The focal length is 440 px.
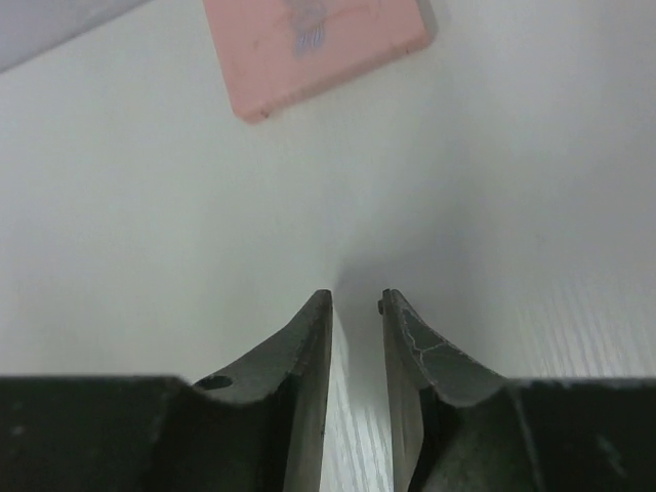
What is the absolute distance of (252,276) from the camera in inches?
6.49

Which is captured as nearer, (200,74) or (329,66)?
(329,66)

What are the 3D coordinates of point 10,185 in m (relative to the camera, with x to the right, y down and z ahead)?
(-0.141, -0.027, 0.207)

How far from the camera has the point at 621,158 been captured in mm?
121

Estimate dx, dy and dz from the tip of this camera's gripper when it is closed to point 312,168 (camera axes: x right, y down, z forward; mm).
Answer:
(-15, -44, 6)

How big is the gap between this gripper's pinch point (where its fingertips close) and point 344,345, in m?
0.018

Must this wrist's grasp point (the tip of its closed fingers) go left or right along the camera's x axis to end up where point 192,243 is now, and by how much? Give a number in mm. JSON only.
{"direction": "left", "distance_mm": 61}

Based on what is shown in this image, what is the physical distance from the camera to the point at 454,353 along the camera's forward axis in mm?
89

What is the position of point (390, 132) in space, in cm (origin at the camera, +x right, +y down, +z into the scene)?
(2.1, -3.7, 14.5)

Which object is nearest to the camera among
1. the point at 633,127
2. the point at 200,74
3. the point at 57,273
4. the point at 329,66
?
the point at 633,127

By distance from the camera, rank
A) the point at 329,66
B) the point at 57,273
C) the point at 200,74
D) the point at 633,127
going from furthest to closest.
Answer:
the point at 57,273 → the point at 200,74 → the point at 329,66 → the point at 633,127

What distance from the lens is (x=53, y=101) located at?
0.198m

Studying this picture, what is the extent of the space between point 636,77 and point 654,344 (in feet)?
0.252

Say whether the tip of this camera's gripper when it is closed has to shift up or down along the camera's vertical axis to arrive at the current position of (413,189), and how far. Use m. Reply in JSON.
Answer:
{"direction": "up", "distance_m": 0.036}

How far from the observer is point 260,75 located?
0.520 ft

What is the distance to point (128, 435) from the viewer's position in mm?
33

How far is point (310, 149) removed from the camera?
156 millimetres

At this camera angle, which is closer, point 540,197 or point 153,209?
point 540,197

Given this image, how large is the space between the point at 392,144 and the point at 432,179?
0.059 feet

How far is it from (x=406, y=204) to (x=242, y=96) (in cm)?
7.1

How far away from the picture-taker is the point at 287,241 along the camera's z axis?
0.524 feet

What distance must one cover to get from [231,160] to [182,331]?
69 millimetres

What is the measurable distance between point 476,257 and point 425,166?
0.109 ft

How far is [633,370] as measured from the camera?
0.121 meters

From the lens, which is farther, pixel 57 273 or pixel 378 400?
pixel 57 273

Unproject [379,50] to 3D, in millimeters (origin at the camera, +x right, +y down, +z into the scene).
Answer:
(17, -62, 141)

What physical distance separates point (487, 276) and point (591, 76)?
6.6 cm
